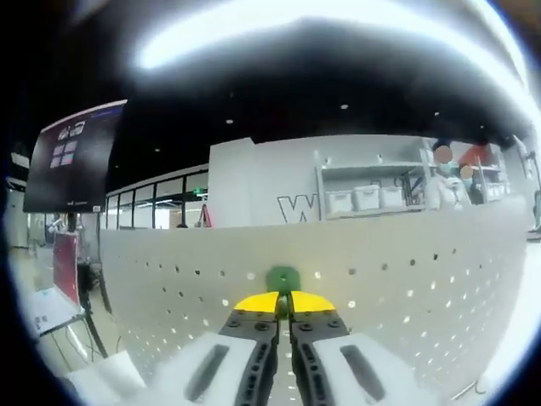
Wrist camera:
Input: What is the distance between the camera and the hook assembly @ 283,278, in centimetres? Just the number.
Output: 11.9
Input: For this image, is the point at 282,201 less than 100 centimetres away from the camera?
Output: No.
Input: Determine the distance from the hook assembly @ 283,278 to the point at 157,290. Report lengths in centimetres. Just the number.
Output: 14.1
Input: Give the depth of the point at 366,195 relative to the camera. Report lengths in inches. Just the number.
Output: 72.2
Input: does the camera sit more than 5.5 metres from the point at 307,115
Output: No.
